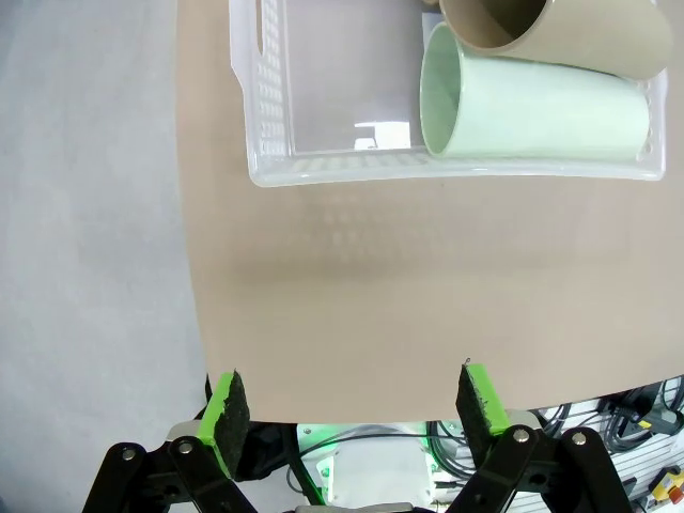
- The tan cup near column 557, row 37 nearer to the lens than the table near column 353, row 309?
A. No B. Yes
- B
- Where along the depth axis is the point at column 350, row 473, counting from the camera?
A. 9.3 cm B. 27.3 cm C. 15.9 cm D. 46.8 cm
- D
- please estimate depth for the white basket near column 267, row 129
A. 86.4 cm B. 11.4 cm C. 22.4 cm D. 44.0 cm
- C
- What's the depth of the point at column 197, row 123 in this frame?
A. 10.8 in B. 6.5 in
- A
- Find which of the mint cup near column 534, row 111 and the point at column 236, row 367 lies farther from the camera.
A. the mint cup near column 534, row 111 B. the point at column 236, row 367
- B
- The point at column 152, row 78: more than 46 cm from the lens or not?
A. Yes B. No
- A
